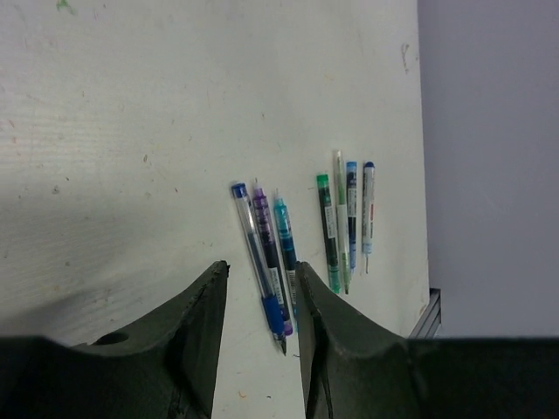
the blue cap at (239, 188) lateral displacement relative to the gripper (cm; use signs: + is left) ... +2.0
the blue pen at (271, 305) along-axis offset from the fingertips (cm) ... 3.2
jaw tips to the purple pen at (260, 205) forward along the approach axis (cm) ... 7.9
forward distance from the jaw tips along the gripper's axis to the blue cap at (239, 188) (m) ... 0.077
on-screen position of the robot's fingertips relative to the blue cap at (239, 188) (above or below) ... below
